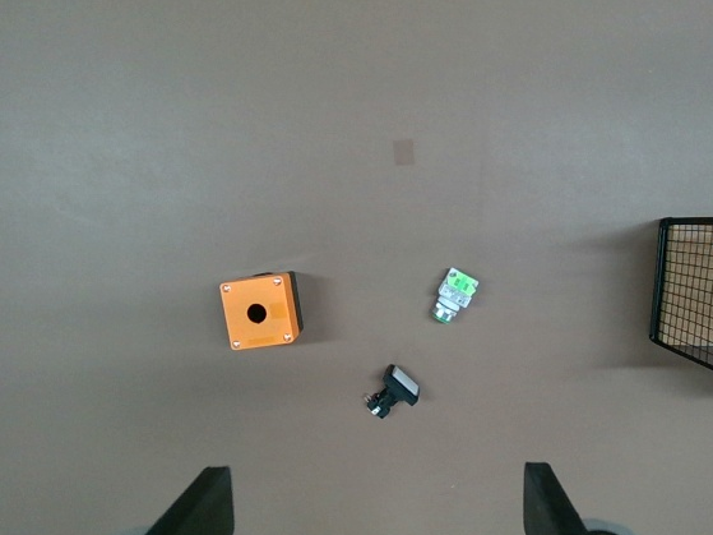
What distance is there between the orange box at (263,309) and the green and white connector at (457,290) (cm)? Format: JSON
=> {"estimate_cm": 22.5}
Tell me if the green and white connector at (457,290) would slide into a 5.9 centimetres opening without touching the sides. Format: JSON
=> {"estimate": true}
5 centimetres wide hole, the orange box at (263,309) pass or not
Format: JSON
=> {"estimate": false}
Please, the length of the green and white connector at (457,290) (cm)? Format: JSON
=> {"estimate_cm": 6.3}
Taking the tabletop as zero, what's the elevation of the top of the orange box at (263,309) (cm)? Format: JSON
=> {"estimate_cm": 6.4}
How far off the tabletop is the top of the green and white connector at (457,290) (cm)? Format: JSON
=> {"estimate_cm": 2.6}
